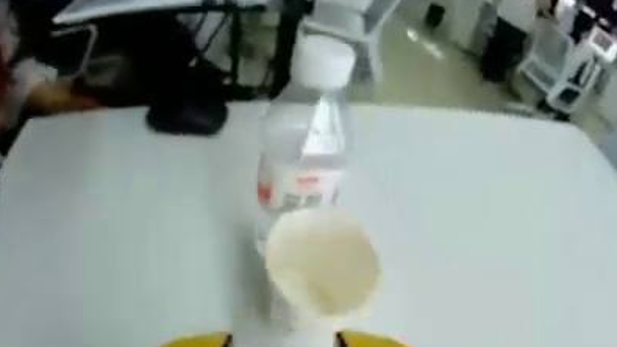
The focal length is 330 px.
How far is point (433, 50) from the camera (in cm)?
303.3
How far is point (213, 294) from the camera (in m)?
0.241
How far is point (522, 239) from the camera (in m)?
0.305
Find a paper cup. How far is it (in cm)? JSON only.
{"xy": [322, 263], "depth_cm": 18.8}
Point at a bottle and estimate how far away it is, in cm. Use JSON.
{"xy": [308, 124], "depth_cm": 17.7}
